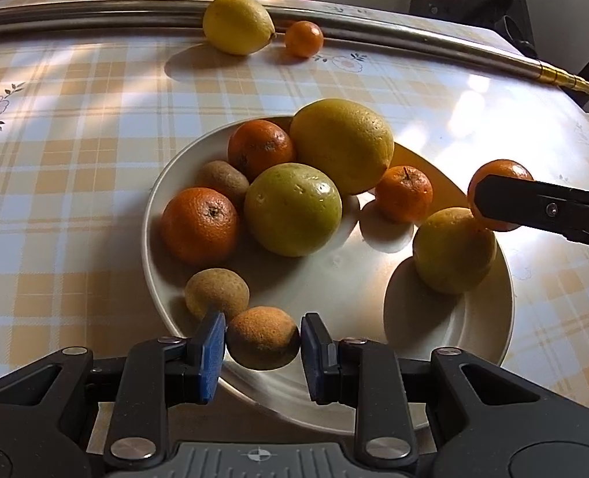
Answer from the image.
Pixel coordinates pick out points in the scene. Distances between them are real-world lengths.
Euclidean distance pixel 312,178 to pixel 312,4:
41.3 centimetres.
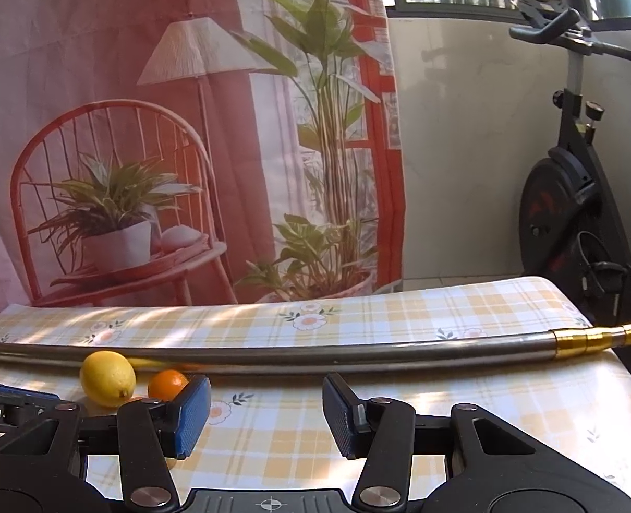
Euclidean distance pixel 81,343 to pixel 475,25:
146.2 centimetres.
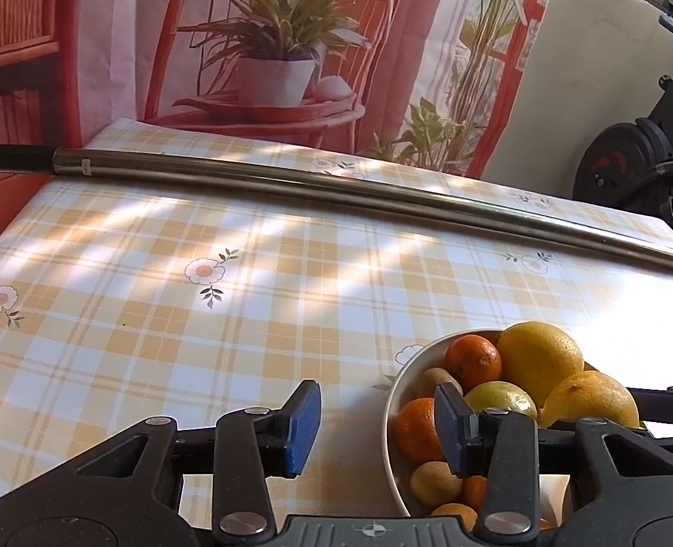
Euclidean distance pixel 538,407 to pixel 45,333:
33.4 centimetres.
